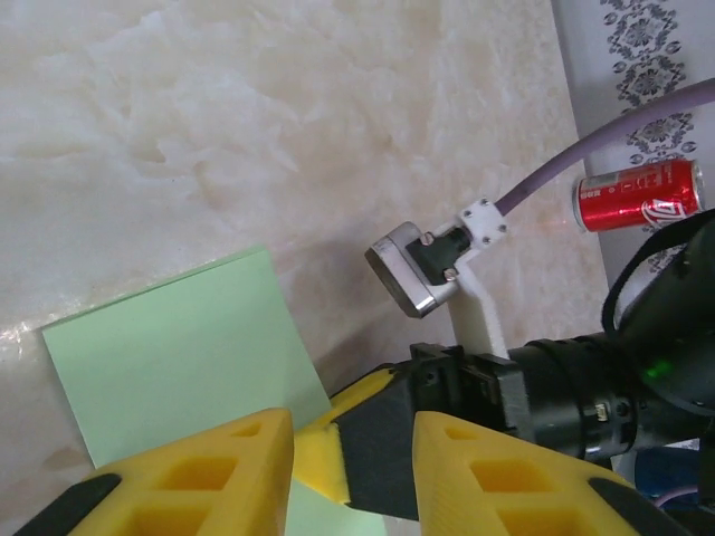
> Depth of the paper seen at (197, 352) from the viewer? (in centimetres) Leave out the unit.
18.4
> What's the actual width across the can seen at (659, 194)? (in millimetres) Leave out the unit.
62
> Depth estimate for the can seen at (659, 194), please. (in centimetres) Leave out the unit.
45.0
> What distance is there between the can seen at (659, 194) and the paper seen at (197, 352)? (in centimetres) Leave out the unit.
48.1
